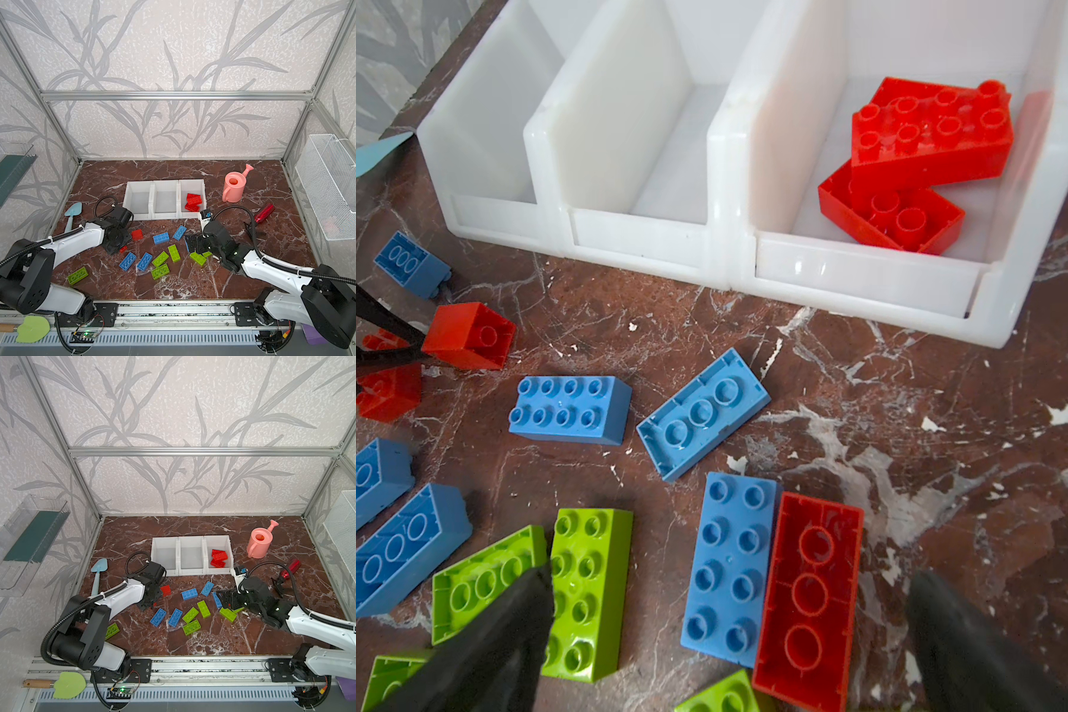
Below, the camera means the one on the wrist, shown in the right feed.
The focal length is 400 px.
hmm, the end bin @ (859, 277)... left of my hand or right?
right
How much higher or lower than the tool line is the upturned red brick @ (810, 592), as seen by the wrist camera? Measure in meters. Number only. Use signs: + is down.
0.054
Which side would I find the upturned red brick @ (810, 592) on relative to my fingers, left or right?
right
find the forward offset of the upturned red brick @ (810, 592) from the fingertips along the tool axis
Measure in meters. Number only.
0.036
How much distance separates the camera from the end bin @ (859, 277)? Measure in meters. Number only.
0.169
